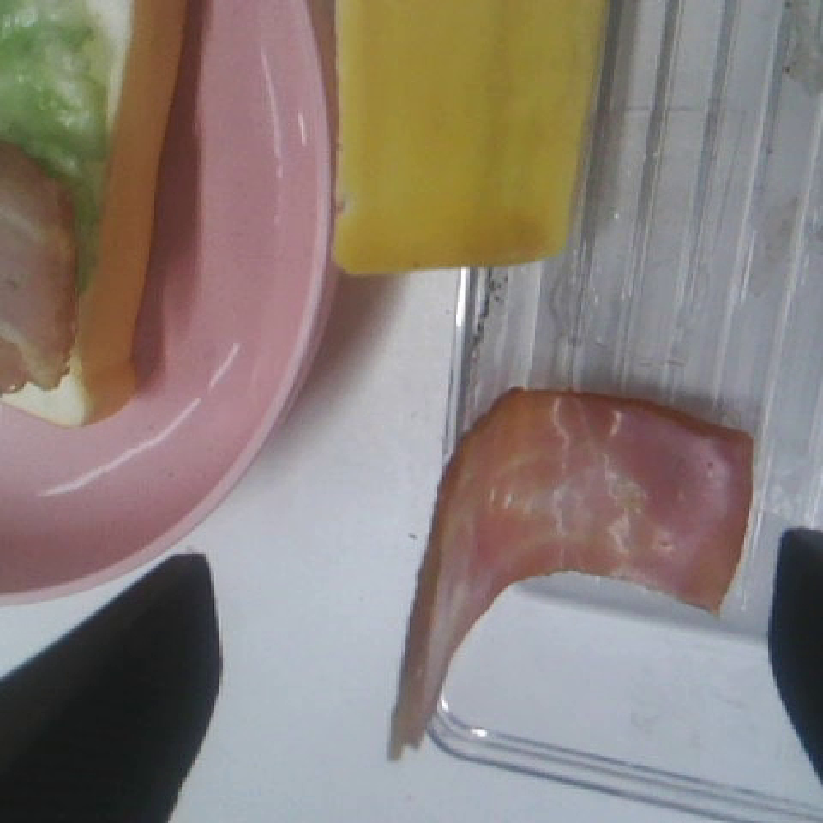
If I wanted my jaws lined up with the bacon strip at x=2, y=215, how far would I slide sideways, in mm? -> left: 92
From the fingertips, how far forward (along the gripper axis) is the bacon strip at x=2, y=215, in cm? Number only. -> 7.1
